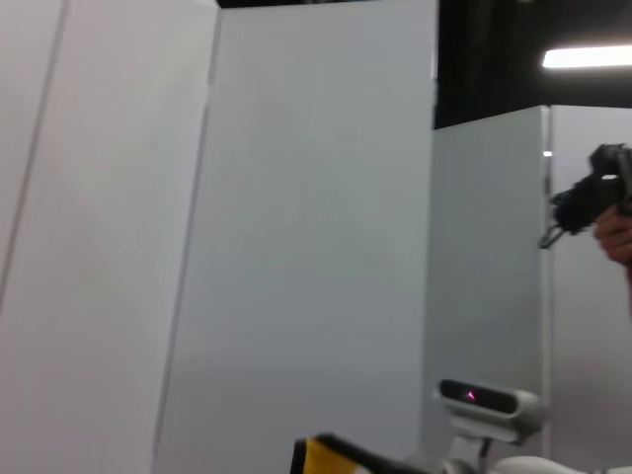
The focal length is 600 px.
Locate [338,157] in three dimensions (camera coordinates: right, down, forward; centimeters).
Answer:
(4.6, -13.2, 96.2)

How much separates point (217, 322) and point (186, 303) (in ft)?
0.196

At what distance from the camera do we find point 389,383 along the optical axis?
87.6 centimetres

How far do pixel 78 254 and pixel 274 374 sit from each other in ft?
1.108

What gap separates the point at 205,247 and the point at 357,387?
12.81 inches

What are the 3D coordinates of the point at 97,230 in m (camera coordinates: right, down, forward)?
(-0.270, -0.012, 0.772)

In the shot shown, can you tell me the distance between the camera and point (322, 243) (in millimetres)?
940

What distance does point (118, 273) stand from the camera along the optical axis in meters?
0.814

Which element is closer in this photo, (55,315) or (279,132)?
(55,315)

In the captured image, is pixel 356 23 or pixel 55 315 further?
pixel 356 23

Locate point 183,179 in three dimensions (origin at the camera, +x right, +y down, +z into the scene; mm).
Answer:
(-207, -100, 989)

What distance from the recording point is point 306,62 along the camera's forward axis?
1.006m

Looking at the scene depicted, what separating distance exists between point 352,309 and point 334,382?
111 millimetres

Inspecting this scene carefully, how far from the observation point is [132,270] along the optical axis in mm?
849

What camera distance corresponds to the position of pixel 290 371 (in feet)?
2.956

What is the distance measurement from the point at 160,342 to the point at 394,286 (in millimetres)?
366

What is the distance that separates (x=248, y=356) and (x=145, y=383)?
0.503 feet

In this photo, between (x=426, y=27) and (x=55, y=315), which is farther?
(x=426, y=27)

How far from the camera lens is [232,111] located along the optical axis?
101.5 centimetres

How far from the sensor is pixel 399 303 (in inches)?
35.52

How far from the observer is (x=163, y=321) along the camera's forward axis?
0.932 metres
